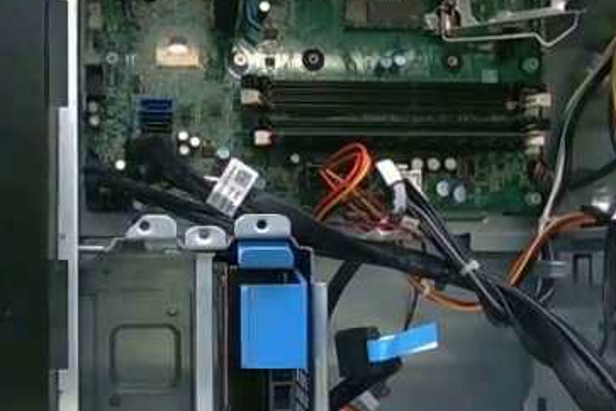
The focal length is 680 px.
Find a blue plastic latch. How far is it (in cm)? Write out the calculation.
Location: (274, 308)
Opposite edges: (274, 284), (274, 369)
Apparent size = 369 - 284 = 85 px
Real size ~ 2.6 cm
Distance from the camera = focal length * real size / apparent size = 680 * 2.6 / 85 = 20.8 cm
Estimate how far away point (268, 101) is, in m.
0.342
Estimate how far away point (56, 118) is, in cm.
19.5
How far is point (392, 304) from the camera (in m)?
0.372
